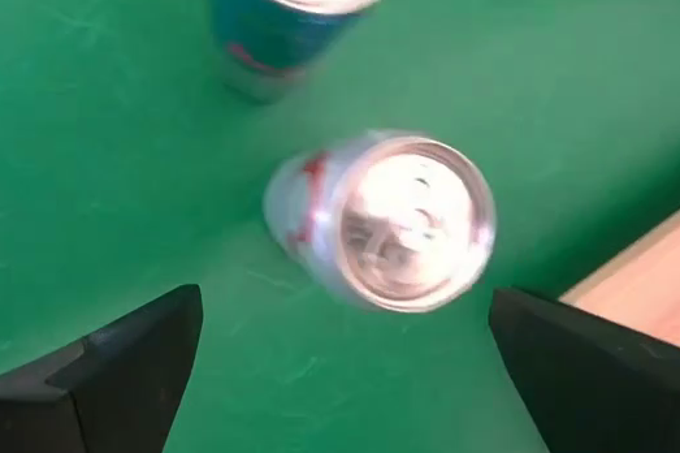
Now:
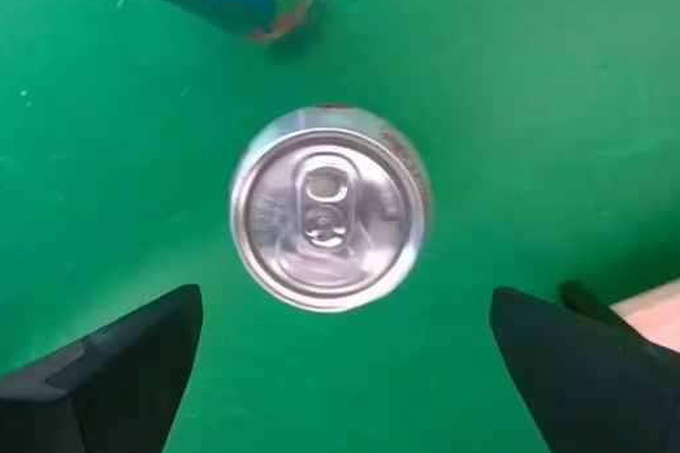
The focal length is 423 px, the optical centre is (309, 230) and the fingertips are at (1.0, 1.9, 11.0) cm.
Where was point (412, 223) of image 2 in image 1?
[484, 223]
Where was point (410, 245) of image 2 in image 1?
[482, 244]
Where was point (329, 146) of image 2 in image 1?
[412, 156]
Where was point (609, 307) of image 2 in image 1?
[558, 300]
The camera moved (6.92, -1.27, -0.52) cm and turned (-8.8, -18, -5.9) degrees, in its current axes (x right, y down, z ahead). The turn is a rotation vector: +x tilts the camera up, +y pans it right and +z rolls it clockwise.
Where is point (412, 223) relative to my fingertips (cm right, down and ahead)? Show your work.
Match in image 1: (484, 223)
Lens distortion: small
With the camera's turn undone = (484, 223) rotated by (8.8, 18, 5.9) degrees = (677, 179)
Disparity in x = 677 - 412 = 265 px
Pixels from centre = 677 - 309 = 368 px
Depth = (focal length * move right - pixels from centre * move ahead) / disparity = (423 * 6.92 - 368 * (-0.52)) / 265 = (2927.16 - (-191.36)) / 265 = 3118.52 / 265 = 11.8 cm
Right of the camera = (x - centre x) * depth / focal length = (412 - 309) * 11.8 / 423 = 2.9 cm
Down from the camera = (y - centre y) * depth / focal length = (223 - 230) * 11.8 / 423 = -0.2 cm
From the fingertips = (right, down, depth) - fingertips = (2.9, -0.2, 11.8) - (1.0, 1.9, 11.0) = (1.9, -2.1, 0.8) cm
Would closing now pinch that exact spot? no
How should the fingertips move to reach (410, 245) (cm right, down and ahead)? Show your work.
Match in image 1: (482, 244)
Lens distortion: small
With the camera's turn undone = (482, 244) rotated by (8.8, 18, 5.9) degrees = (669, 204)
Disparity in x = 669 - 410 = 259 px
Pixels from centre = 669 - 309 = 360 px
Depth = (focal length * move right - pixels from centre * move ahead) / disparity = (423 * 6.92 - 360 * (-0.52)) / 259 = (2927.16 - (-187.2)) / 259 = 3114.36 / 259 = 12.0 cm
Right of the camera = (x - centre x) * depth / focal length = (410 - 309) * 12.0 / 423 = 2.9 cm
Down from the camera = (y - centre y) * depth / focal length = (245 - 230) * 12.0 / 423 = 0.4 cm
From the fingertips = (right, down, depth) - fingertips = (2.9, 0.4, 12.0) - (1.0, 1.9, 11.0) = (1.9, -1.5, 1.0) cm
Would closing now pinch that exact spot? maybe
